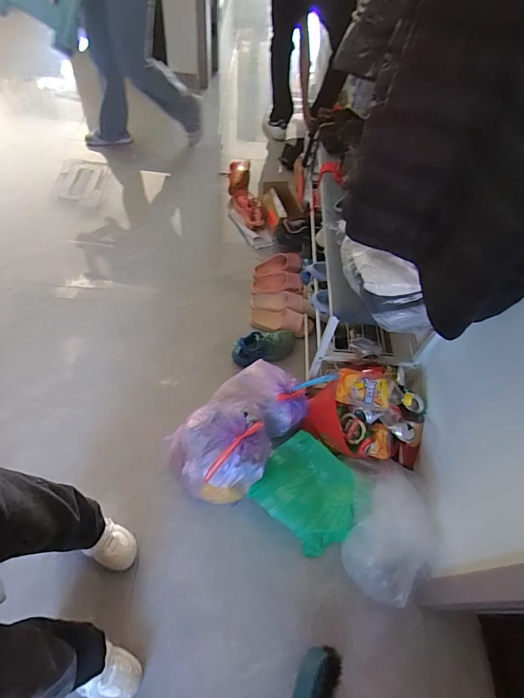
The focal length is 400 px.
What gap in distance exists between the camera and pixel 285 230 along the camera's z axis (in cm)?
168.0

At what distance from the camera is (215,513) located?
1170 mm

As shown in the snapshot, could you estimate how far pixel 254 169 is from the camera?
6.850 feet

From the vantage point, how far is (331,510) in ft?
3.488

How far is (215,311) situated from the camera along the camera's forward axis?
62.14 inches

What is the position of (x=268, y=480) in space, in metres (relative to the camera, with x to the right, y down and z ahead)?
(0.017, 0.362, 1.091)

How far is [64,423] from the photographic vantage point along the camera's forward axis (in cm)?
129.9

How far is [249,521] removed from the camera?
1.162 metres

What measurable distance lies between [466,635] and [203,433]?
842mm

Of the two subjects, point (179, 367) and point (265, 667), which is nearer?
point (265, 667)

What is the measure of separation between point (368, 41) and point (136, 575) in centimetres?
155.3

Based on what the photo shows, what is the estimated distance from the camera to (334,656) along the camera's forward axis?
34.70 inches

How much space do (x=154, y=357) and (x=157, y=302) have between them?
26.0cm

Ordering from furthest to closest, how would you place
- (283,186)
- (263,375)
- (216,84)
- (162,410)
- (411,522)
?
(216,84)
(283,186)
(162,410)
(263,375)
(411,522)

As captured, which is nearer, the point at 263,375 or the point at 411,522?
the point at 411,522

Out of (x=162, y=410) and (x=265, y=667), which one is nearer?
(x=265, y=667)

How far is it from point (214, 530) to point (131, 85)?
6.263 feet

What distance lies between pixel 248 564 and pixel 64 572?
0.485 meters

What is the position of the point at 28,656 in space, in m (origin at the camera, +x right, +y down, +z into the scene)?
(-0.339, 0.447, 0.577)

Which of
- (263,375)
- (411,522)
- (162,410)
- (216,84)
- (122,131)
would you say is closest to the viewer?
(411,522)

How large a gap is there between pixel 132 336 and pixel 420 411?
104.3 centimetres

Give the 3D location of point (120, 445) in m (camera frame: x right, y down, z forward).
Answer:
(-0.453, 0.308, 1.270)

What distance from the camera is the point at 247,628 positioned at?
1040mm
